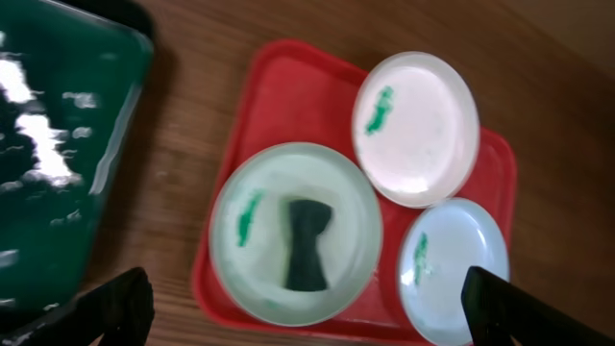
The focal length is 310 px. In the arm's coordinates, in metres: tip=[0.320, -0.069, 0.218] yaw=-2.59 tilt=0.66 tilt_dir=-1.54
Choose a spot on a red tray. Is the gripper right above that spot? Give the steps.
Red tray: at (302, 86)
Where the gripper would land: (222, 230)
Offset right in the picture ≈ 0.081 m
Offset up in the picture ≈ 0.159 m
Picture right, in the arm's axes = (cos(yaw), sin(yaw)) = (cos(-2.59), sin(-2.59)) = (-0.852, -0.524)
Picture up, in the arm's axes = (-sin(yaw), cos(yaw)) = (0.524, -0.852)
Move = offset right × picture right + offset up × picture up = 0.081 × (-0.852, -0.524) + 0.159 × (0.524, -0.852) = (0.014, -0.178) m
New position = tip + move = (0.320, -0.069) + (0.014, -0.178) = (0.334, -0.247) m
Distance to move = √(0.014² + (-0.178)²) = 0.179 m
Lined up (within 0.02 m)? 0.179 ≥ 0.02, so no
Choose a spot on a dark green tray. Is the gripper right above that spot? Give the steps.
Dark green tray: at (84, 53)
Where the gripper would land: (222, 230)
Offset right in the picture ≈ -0.128 m
Offset up in the picture ≈ 0.156 m
Picture right, in the arm's axes = (cos(yaw), sin(yaw)) = (cos(-2.59), sin(-2.59)) = (-0.852, -0.524)
Picture up, in the arm's axes = (-sin(yaw), cos(yaw)) = (0.524, -0.852)
Move = offset right × picture right + offset up × picture up = -0.128 × (-0.852, -0.524) + 0.156 × (0.524, -0.852) = (0.191, -0.066) m
New position = tip + move = (0.320, -0.069) + (0.191, -0.066) = (0.511, -0.135) m
Distance to move = √(0.191² + (-0.066)²) = 0.202 m
Lined up (within 0.02 m)? 0.202 ≥ 0.02, so no
